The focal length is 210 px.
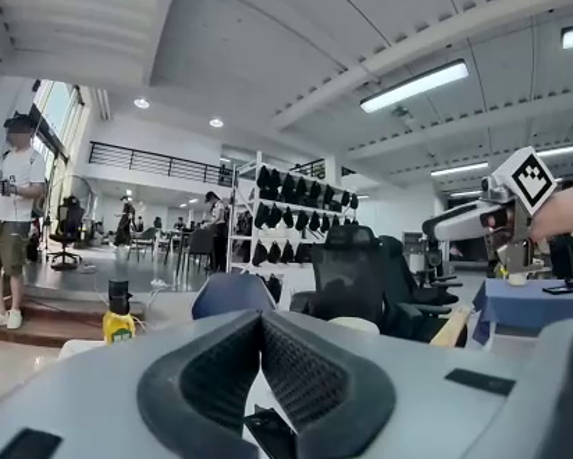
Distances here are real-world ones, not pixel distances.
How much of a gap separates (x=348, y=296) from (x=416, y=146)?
143.73 inches

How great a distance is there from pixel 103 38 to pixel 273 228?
282.1cm

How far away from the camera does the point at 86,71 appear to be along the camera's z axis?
129.1 cm

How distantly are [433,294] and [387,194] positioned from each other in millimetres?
3566

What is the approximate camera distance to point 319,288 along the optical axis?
55.14 inches

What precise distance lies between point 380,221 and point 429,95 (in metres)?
3.316

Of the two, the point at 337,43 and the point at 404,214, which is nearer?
the point at 337,43

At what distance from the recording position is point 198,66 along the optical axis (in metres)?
1.784

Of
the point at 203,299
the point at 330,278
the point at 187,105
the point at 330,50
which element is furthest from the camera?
the point at 187,105

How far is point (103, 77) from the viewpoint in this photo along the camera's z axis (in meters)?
1.421

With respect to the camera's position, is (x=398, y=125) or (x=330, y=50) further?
(x=398, y=125)

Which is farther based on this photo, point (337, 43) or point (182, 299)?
point (182, 299)

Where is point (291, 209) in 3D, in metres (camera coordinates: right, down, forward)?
(0.061, -0.240, 2.518)

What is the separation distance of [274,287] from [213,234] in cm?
155.6

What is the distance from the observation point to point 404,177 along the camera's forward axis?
4.625 m

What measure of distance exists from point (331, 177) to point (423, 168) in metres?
2.490

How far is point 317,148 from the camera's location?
3676 mm

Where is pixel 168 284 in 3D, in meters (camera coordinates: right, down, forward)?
(-1.591, 0.793, 2.604)

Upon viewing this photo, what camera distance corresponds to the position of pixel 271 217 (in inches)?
91.03

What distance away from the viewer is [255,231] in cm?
219.5

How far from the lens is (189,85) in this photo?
2.091m

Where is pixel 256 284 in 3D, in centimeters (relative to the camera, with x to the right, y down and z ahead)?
(-16.5, 31.4, 117.7)

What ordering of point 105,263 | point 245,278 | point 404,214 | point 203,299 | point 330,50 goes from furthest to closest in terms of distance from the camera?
point 404,214 → point 105,263 → point 330,50 → point 245,278 → point 203,299
